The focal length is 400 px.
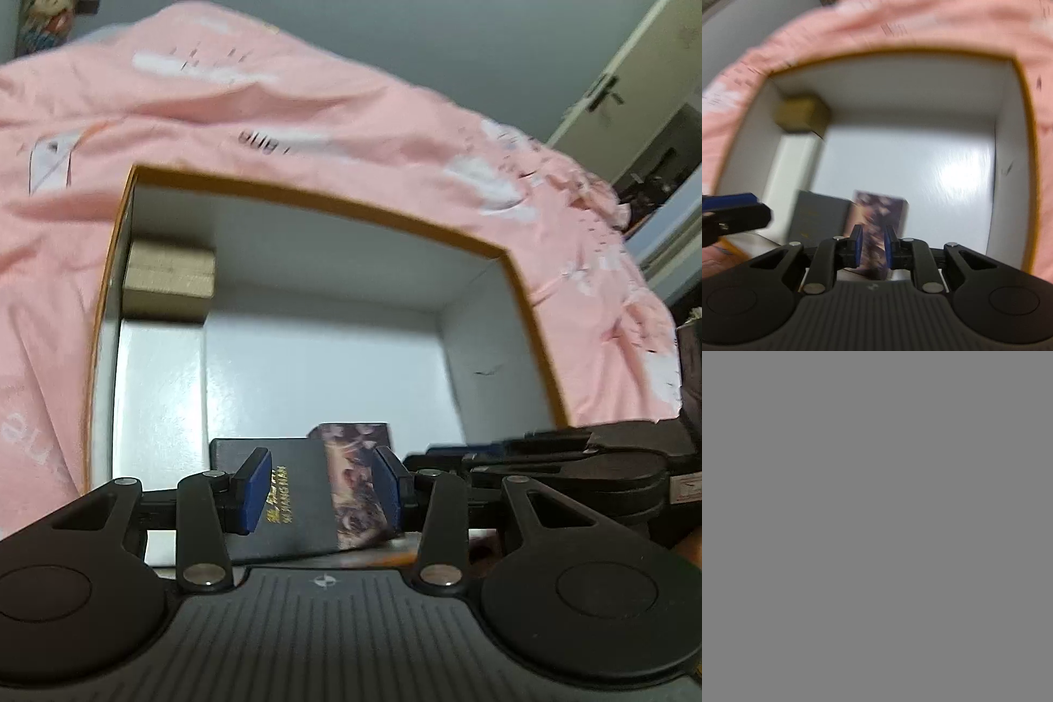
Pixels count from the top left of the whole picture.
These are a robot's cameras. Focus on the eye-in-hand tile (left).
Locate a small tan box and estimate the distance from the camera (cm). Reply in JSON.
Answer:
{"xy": [169, 281], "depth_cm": 23.0}

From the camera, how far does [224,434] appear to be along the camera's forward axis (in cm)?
25.8

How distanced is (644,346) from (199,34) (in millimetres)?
964

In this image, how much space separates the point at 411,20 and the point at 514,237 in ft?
4.714

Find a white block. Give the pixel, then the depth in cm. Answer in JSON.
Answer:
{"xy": [157, 393], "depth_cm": 22.6}

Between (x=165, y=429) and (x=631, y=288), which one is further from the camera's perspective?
(x=631, y=288)

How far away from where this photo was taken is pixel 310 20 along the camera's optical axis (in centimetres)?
130.0

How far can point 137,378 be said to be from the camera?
0.224 meters

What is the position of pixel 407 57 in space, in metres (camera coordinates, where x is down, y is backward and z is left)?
(-1.329, -1.467, -0.280)

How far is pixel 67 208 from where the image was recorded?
25.8cm

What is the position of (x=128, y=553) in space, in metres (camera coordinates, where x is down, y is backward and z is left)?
(0.036, -0.057, 0.039)

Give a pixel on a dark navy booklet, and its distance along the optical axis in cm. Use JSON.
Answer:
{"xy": [292, 494], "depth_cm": 23.4}

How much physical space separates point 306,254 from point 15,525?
0.259 meters

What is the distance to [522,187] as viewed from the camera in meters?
0.767

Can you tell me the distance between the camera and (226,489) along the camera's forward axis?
4.09 inches

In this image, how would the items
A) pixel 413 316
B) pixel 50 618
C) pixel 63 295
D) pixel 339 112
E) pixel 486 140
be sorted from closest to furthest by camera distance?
pixel 50 618, pixel 63 295, pixel 413 316, pixel 339 112, pixel 486 140

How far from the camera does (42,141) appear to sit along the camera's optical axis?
10.31 inches

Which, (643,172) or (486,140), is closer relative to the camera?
(486,140)

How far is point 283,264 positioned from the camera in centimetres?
30.1

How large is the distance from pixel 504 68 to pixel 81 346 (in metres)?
2.032
